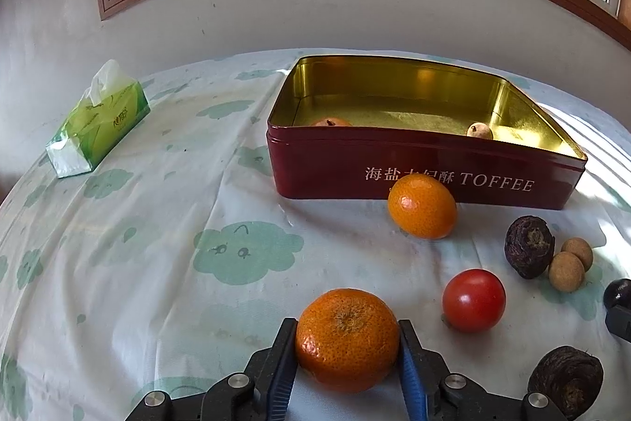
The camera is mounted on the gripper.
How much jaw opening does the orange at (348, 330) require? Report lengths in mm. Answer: About 38 millimetres.
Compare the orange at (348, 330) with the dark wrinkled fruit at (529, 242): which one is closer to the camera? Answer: The orange.
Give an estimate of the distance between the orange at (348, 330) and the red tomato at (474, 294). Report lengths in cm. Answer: About 5.7 centimetres.
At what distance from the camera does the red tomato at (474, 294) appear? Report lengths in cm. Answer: About 11.2 centimetres.
